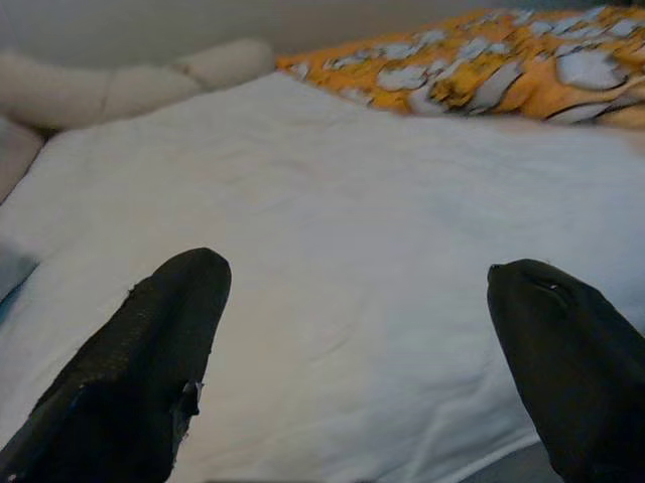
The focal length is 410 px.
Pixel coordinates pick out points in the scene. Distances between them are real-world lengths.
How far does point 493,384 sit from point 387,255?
169 mm

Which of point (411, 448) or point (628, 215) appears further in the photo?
point (628, 215)

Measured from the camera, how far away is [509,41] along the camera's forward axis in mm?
1044

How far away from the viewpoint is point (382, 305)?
15.88 inches

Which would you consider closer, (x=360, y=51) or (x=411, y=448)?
(x=411, y=448)

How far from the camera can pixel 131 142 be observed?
36.87 inches

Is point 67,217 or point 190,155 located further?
point 190,155

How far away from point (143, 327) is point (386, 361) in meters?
0.320

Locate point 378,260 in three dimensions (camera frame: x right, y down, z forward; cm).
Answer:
(5.7, 1.9, 45.5)

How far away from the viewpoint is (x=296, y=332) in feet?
1.280

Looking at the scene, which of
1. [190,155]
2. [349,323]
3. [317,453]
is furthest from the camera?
[190,155]

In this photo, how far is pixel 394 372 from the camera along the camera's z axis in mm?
355

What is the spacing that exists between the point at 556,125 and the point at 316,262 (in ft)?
1.483

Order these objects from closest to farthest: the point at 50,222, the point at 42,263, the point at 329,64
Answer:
the point at 42,263
the point at 50,222
the point at 329,64

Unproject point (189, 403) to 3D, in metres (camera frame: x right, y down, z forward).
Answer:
(-0.026, 0.030, 0.077)

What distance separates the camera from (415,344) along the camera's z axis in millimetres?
370

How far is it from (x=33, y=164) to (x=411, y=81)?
877 millimetres

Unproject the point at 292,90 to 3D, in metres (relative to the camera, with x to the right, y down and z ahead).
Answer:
(-0.087, -0.391, 1.053)

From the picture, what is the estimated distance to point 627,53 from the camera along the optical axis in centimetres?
61.7

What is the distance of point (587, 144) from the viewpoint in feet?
1.891

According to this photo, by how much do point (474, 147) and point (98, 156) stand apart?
2.550 feet

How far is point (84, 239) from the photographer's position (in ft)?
1.964

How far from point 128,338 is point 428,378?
1.082ft
